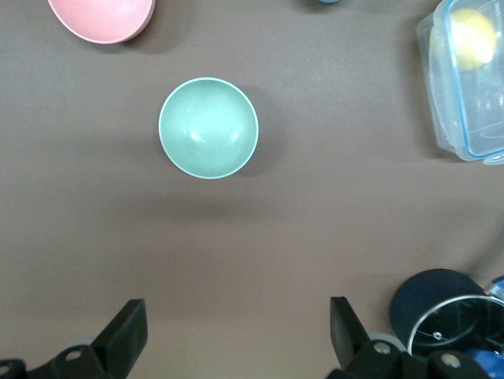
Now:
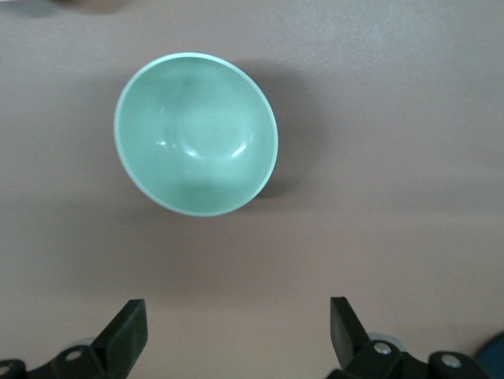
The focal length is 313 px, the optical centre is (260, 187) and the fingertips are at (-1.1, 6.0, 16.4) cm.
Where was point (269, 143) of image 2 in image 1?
[252, 133]
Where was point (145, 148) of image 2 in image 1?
[174, 134]
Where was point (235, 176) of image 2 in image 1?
[228, 156]
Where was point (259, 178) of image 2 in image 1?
[244, 156]
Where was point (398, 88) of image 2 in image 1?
[331, 107]
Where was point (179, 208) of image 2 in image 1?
[190, 172]
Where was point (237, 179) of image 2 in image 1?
[230, 158]
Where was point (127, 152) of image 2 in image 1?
[163, 135]
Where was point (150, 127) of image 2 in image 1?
[178, 121]
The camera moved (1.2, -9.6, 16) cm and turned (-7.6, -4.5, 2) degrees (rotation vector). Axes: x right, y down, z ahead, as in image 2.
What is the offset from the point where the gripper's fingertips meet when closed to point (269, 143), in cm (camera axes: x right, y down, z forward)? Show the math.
In image 1: (252, 133)
Lens distortion: small
Corrected for the turn = (252, 133) rotated by (7.6, 4.5, -2) degrees = (274, 89)
Shift in y = 89 − 143 = -54 px
Pixels from centre = 89 − 187 = -98 px
Depth = (focal length × move down − pixels from centre × move ahead) / shift = (313 × (-9.6) − (-98) × 16) / (-54) = (-3004.8 − (-1568)) / (-54) = -1436.8 / (-54) = 26.6 cm
Right of the camera = (x − centre x) × depth / focal length = (269 − 260) × 26.6 / 313 = 0.8 cm
Down from the camera = (y − centre y) × depth / focal length = (143 − 187) × 26.6 / 313 = -3.7 cm
Offset = (right, down, depth) − fingertips = (0.8, -3.7, 26.6) − (-1.1, 6.0, 16.4) = (1.9, -9.7, 10.2) cm
Would the fingertips close on that exact spot? no
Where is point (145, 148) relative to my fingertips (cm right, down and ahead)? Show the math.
In image 1: (174, 134)
Lens distortion: small
Corrected for the turn = (174, 134) rotated by (7.6, 4.5, -2) degrees = (195, 94)
Shift in y = 94 − 148 = -54 px
Pixels from centre = 94 − 187 = -93 px
Depth = (focal length × move down − pixels from centre × move ahead) / shift = (313 × (-9.6) − (-93) × 16) / (-54) = (-3004.8 − (-1488)) / (-54) = -1516.8 / (-54) = 28.1 cm
Right of the camera = (x − centre x) × depth / focal length = (145 − 260) × 28.1 / 313 = -10.3 cm
Down from the camera = (y − centre y) × depth / focal length = (148 − 187) × 28.1 / 313 = -3.5 cm
Offset = (right, down, depth) − fingertips = (-10.3, -3.5, 28.1) − (-1.1, 6.0, 16.4) = (-9.2, -9.5, 11.7) cm
Would the fingertips close on that exact spot? no
